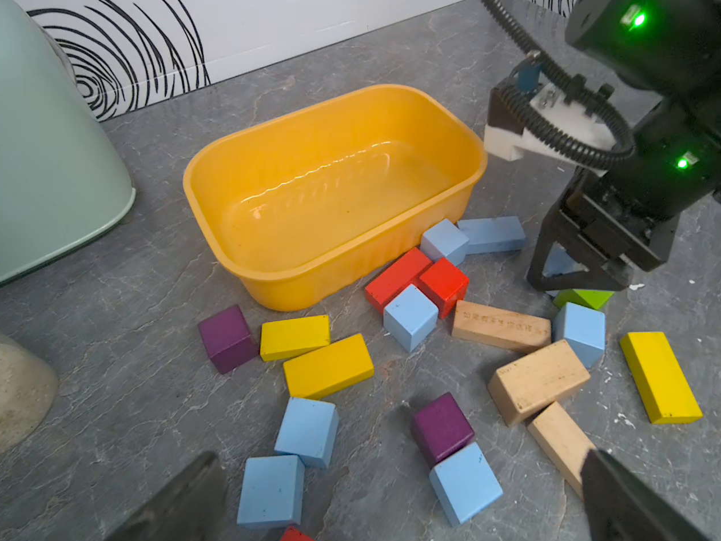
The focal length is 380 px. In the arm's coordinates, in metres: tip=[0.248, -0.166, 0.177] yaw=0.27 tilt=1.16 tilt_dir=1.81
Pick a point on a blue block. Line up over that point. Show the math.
Blue block: at (464, 482)
Spot straight below the gripper: (382, 529)
Offset right in the picture ≈ 0.045 m
Offset up in the picture ≈ 0.019 m
Picture right, in the arm's axes = (cos(yaw), sin(yaw)) = (cos(0.27), sin(0.27)) = (0.964, 0.267)
Picture up, in the arm's axes = (-sin(yaw), cos(yaw)) = (-0.267, 0.964)
Move = offset right × picture right + offset up × picture up = 0.045 × (0.964, 0.267) + 0.019 × (-0.267, 0.964) = (0.038, 0.030) m
Goal = tip + move = (0.248, -0.166) + (0.038, 0.030) = (0.286, -0.136) m
Distance to move = √(0.038² + 0.030²) = 0.048 m
Already lined up (within 0.02 m)? 0.048 ≥ 0.02, so no
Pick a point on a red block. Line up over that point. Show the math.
Red block: at (384, 289)
Spot straight below the gripper: (382, 529)
Offset right in the picture ≈ -0.004 m
Offset up in the picture ≈ 0.151 m
Picture right, in the arm's axes = (cos(yaw), sin(yaw)) = (cos(0.27), sin(0.27)) = (0.964, 0.267)
Picture up, in the arm's axes = (-sin(yaw), cos(yaw)) = (-0.267, 0.964)
Move = offset right × picture right + offset up × picture up = -0.004 × (0.964, 0.267) + 0.151 × (-0.267, 0.964) = (-0.044, 0.144) m
Goal = tip + move = (0.248, -0.166) + (-0.044, 0.144) = (0.204, -0.022) m
Distance to move = √((-0.044)² + 0.144²) = 0.151 m
Already lined up (within 0.02 m)? 0.151 ≥ 0.02, so no
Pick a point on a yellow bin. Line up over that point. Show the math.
Yellow bin: at (315, 193)
Spot straight below the gripper: (382, 529)
Offset right in the picture ≈ -0.076 m
Offset up in the picture ≈ 0.262 m
Picture right, in the arm's axes = (cos(yaw), sin(yaw)) = (cos(0.27), sin(0.27)) = (0.964, 0.267)
Picture up, in the arm's axes = (-sin(yaw), cos(yaw)) = (-0.267, 0.964)
Move = offset right × picture right + offset up × picture up = -0.076 × (0.964, 0.267) + 0.262 × (-0.267, 0.964) = (-0.143, 0.232) m
Goal = tip + move = (0.248, -0.166) + (-0.143, 0.232) = (0.105, 0.066) m
Distance to move = √((-0.143)² + 0.232²) = 0.273 m
Already lined up (within 0.02 m)? 0.273 ≥ 0.02, so no
